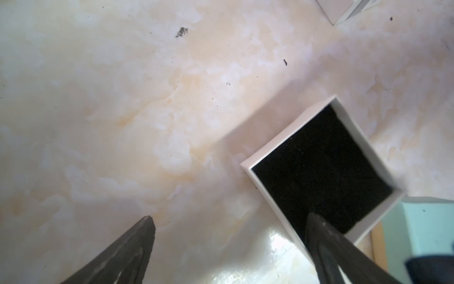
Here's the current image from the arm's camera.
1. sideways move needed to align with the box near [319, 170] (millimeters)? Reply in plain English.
60 mm right, approximately.
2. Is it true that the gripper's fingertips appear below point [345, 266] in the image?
No.
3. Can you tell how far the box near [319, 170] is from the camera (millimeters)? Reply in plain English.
It's roughly 106 mm from the lens.
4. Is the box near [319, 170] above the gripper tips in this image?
Yes.
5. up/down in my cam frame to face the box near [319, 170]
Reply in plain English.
I'd say up.
